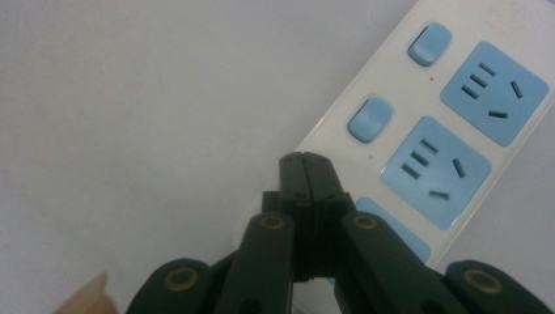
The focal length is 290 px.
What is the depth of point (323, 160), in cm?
11.3
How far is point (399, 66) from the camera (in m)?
0.118
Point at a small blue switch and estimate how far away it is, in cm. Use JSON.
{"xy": [431, 43], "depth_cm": 11.7}
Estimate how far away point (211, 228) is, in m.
0.137
